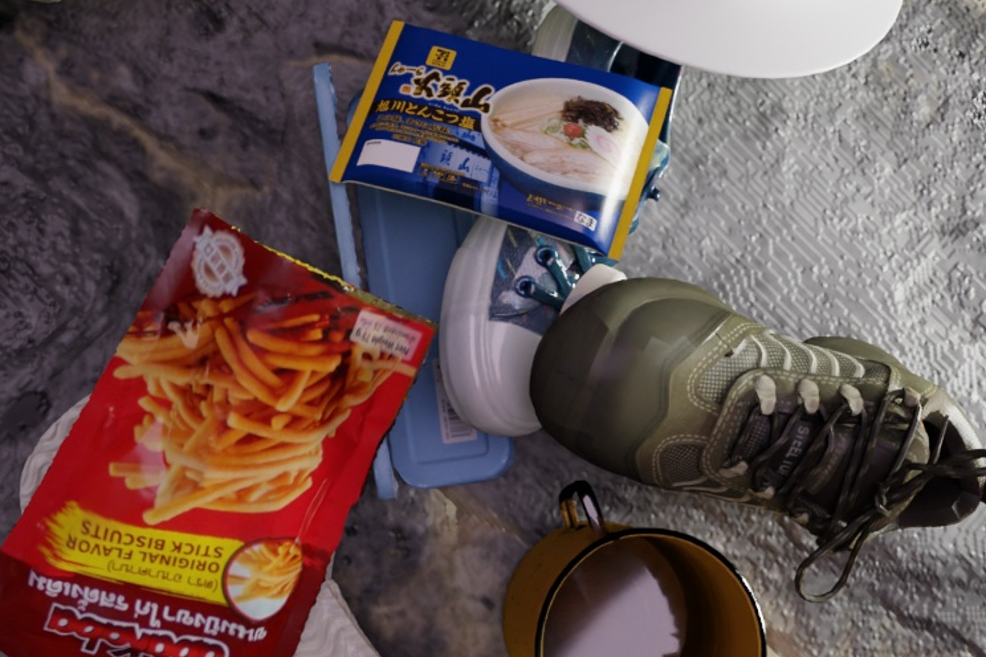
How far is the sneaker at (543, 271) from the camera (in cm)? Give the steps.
Edge pixels: (619, 41), (475, 429)
Actual size across the line of sight ≈ 19.9 cm
Apparent size = √((619 − 475)² + (429 − 41)²) = 414 px
Focal length ≈ 1220 px
Depth = focal length × actual size ÷ apparent size = 1220 × 19.9 ÷ 414 = 58.6 cm
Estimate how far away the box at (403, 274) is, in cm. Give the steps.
Edge pixels: (323, 63), (392, 498)
Actual size across the line of sight ≈ 21.3 cm
Apparent size = √((392 − 323)² + (498 − 63)²) = 440 px
Depth = focal length × actual size ÷ apparent size = 1220 × 21.3 ÷ 440 = 59.1 cm
